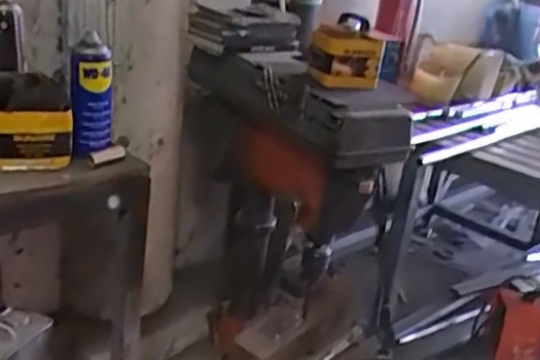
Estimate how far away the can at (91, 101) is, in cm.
104.1
